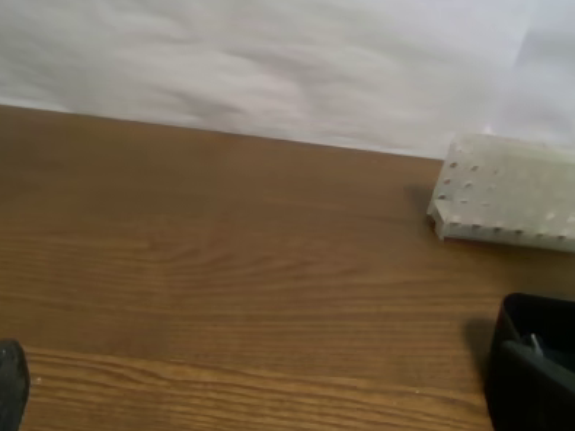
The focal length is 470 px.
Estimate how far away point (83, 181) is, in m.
0.49
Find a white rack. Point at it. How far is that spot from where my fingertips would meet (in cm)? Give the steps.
Where the fingertips would meet: at (254, 371), depth ~ 9.6 cm
White rack: at (533, 195), depth ~ 45.2 cm
Forward = object depth - fingertip depth = 45.2 - 9.6 = 35.6 cm
Right of the fingertips ~ 27.0 cm
Down from the fingertips ~ -3.7 cm
Straight-line distance = sqrt(forward**2 + right**2 + down**2) = sqrt(35.6**2 + 27.0**2 + (-3.7)**2) = 44.8 cm
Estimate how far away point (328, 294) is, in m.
0.38
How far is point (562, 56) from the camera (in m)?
0.57
